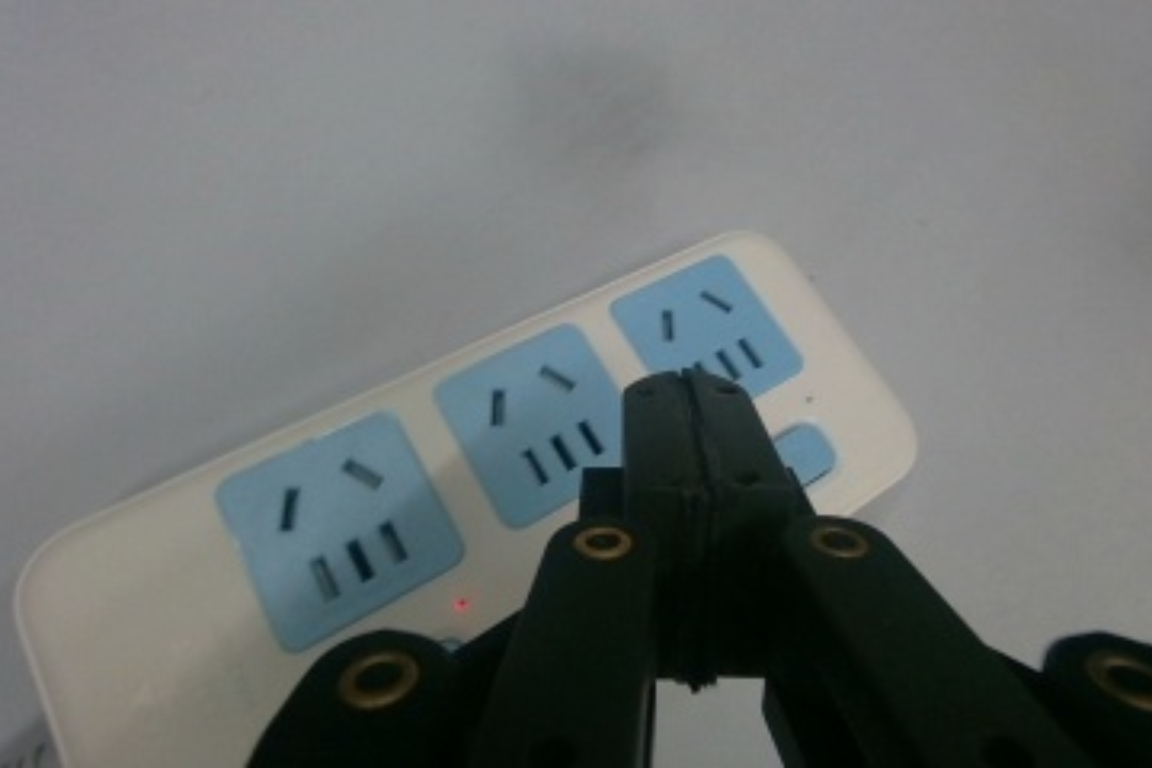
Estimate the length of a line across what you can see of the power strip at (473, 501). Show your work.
Actual size ≈ 16.6 cm
Edge pixels: (37, 679), (855, 347)
Size in the image = sqrt((855 - 37)^2 + (679 - 347)^2) = 883 px
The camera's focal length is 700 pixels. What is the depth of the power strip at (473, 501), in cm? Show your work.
Depth = focal length * actual size / size in the image = 700 * 16.6 / 883 = 13.2 cm
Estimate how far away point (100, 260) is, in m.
0.17
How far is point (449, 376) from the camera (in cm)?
14.0
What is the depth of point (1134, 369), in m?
0.21
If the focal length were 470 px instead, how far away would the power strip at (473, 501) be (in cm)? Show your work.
Depth = focal length * actual size / size in the image = 470 * 16.6 / 883 = 8.8 cm
